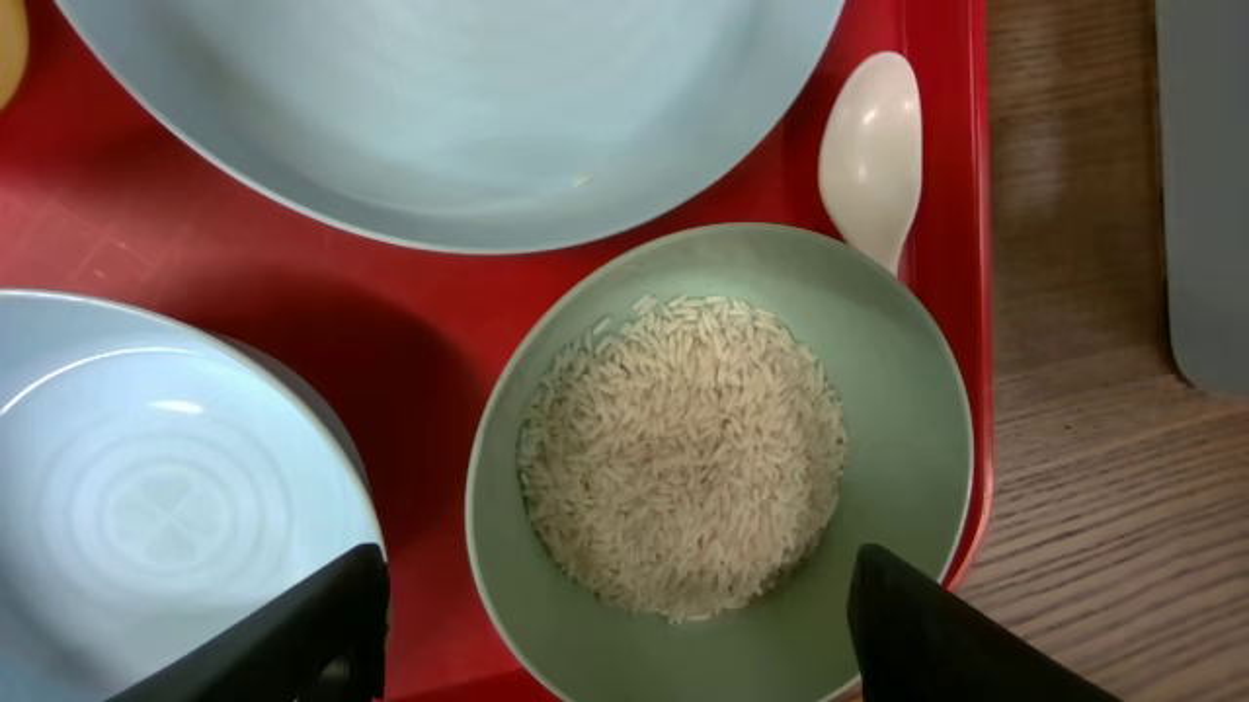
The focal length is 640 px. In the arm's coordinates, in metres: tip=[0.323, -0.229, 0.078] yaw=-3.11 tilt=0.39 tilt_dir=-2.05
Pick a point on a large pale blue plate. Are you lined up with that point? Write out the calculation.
Large pale blue plate: at (461, 125)
Where the gripper would land: (567, 449)
Offset right in the picture ≈ -0.025 m
Offset up in the picture ≈ 0.083 m
Picture right, in the arm's axes = (cos(yaw), sin(yaw)) = (cos(-3.11), sin(-3.11)) = (-1.000, -0.032)
Picture up, in the arm's axes = (-sin(yaw), cos(yaw)) = (0.032, -1.000)
Move = offset right * picture right + offset up * picture up = -0.025 * (-1.000, -0.032) + 0.083 * (0.032, -1.000) = (0.028, -0.082) m
Target = tip + move = (0.323, -0.229) + (0.028, -0.082) = (0.351, -0.311) m
Distance to move = sqrt(0.028^2 + (-0.082)^2) = 0.087 m
Lined up (within 0.02 m)? 0.087 >= 0.02, so no
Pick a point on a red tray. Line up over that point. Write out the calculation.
Red tray: at (137, 227)
Where the gripper would land: (567, 449)
Offset right in the picture ≈ -0.101 m
Offset up in the picture ≈ 0.056 m
Picture right, in the arm's axes = (cos(yaw), sin(yaw)) = (cos(-3.11), sin(-3.11)) = (-1.000, -0.032)
Picture up, in the arm's axes = (-sin(yaw), cos(yaw)) = (0.032, -1.000)
Move = offset right * picture right + offset up * picture up = -0.101 * (-1.000, -0.032) + 0.056 * (0.032, -1.000) = (0.103, -0.053) m
Target = tip + move = (0.323, -0.229) + (0.103, -0.053) = (0.426, -0.282) m
Distance to move = sqrt(0.103^2 + (-0.053)^2) = 0.116 m
Lined up before the move (within 0.02 m)? 0.116 >= 0.02, so no
